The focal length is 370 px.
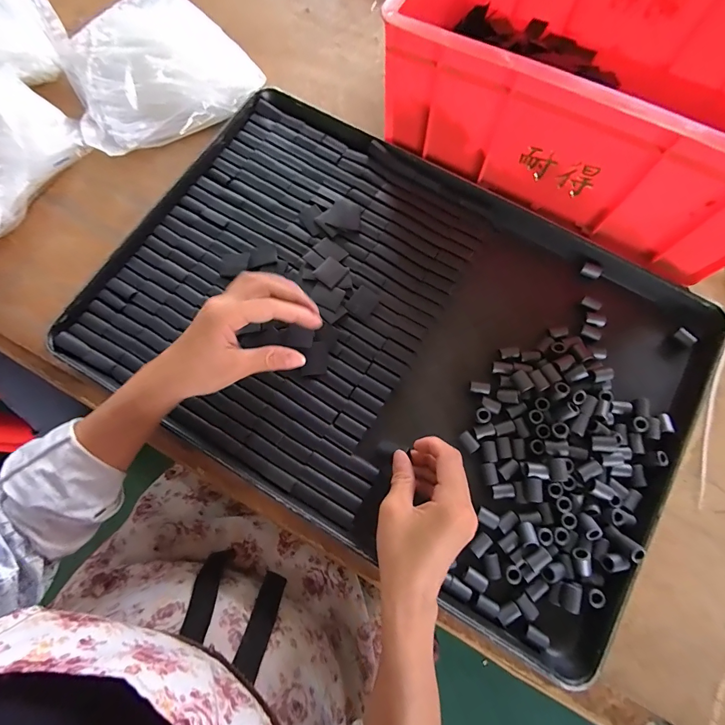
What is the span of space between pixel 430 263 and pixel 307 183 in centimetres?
17.1

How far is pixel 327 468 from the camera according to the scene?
0.341 m

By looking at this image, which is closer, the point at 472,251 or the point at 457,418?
the point at 457,418

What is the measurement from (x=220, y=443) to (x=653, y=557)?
41.5 cm

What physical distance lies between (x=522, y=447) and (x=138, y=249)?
448 mm

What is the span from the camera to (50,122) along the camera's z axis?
0.456 m

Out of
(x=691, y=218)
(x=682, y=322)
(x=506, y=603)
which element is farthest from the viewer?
(x=682, y=322)

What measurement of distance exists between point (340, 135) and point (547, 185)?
240mm

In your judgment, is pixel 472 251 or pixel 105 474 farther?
pixel 472 251

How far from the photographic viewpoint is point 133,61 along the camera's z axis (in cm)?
46.3

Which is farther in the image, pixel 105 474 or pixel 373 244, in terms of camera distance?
pixel 373 244

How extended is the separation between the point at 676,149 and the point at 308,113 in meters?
0.376

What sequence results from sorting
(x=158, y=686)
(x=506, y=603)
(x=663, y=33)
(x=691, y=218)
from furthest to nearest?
(x=663, y=33) > (x=691, y=218) > (x=506, y=603) > (x=158, y=686)

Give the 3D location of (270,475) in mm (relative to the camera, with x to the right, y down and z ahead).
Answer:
(-85, 106, 341)

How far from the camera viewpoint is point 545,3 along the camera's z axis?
1.587ft

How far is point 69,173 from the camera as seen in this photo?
46.1 cm

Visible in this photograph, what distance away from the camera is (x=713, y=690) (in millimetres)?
287

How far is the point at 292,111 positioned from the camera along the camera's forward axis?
464 millimetres

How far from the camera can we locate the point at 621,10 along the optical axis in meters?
0.453

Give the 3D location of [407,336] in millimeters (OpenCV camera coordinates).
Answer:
(47, -24, 376)

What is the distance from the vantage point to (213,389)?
1.004 feet

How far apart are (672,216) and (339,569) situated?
0.493 metres

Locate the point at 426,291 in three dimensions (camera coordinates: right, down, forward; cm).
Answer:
(6.8, -7.3, 39.2)
